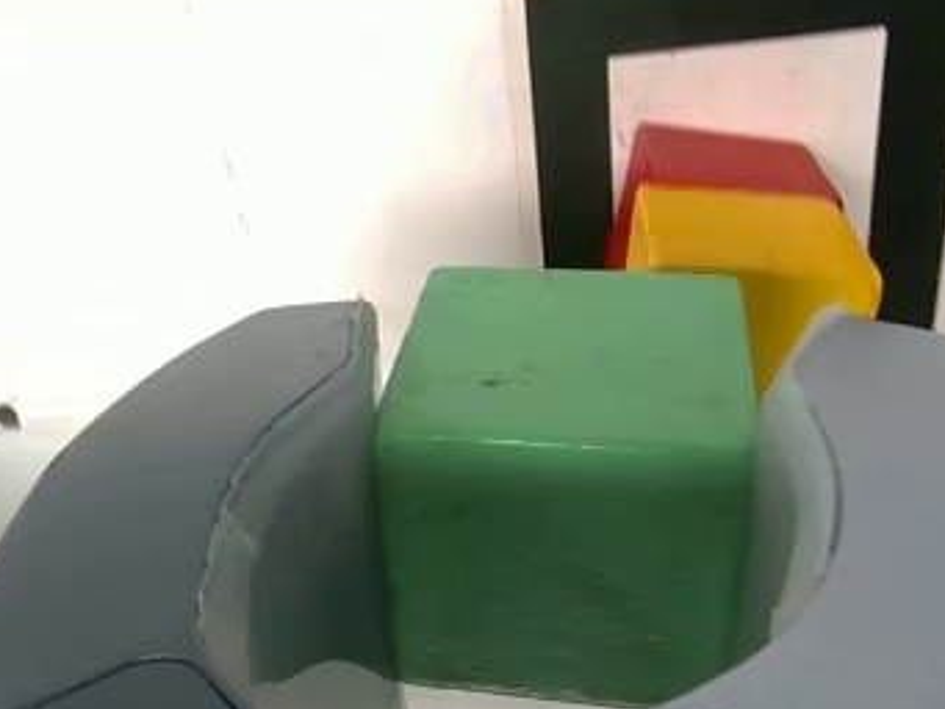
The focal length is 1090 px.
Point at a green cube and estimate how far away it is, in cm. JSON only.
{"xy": [633, 558], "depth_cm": 11.5}
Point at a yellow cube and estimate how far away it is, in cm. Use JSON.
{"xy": [791, 247], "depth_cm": 19.8}
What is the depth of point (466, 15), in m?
0.251
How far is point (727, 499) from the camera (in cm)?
10.9
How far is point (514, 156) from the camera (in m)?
0.268
